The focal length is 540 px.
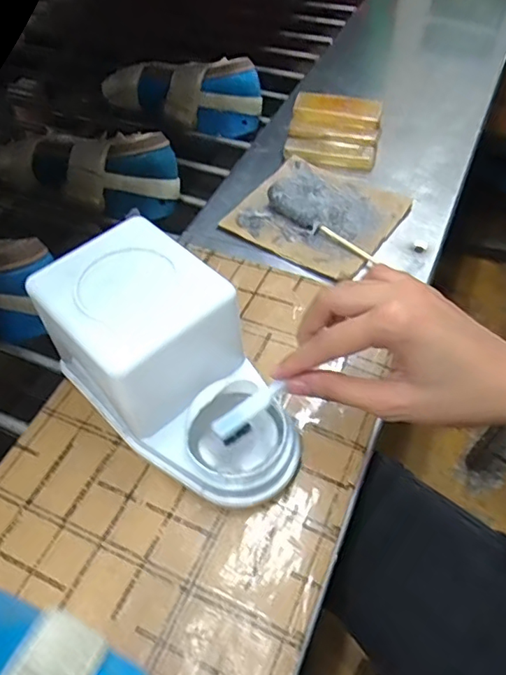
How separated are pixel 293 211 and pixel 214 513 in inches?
11.89

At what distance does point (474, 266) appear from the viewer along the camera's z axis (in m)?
1.591

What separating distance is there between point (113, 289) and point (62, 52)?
2.386 feet

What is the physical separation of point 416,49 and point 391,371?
91.8 centimetres

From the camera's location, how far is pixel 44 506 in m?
0.358

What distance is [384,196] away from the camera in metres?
0.553

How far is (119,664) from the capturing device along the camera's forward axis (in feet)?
0.545

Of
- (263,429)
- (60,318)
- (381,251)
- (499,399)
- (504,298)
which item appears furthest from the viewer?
(504,298)

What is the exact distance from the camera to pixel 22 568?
0.334 m

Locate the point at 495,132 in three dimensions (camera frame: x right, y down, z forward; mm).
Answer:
(586, -497, 1308)

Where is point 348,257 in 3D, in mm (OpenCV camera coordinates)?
(87, -73, 494)

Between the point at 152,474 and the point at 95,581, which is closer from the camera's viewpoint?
the point at 95,581

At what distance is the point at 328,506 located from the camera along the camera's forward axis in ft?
1.152

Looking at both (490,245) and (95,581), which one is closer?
(95,581)

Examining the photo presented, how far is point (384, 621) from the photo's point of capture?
394mm

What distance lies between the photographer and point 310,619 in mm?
312

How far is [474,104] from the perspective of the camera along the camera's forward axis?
2.161 feet

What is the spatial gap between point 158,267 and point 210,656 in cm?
23.2

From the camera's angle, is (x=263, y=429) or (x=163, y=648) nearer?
(x=163, y=648)

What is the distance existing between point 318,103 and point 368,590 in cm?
49.9

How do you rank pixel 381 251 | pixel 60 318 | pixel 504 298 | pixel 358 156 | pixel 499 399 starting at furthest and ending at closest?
1. pixel 504 298
2. pixel 358 156
3. pixel 381 251
4. pixel 60 318
5. pixel 499 399

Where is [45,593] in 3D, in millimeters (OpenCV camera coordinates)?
(-124, 153, 323)

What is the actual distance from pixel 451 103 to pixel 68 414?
597 millimetres
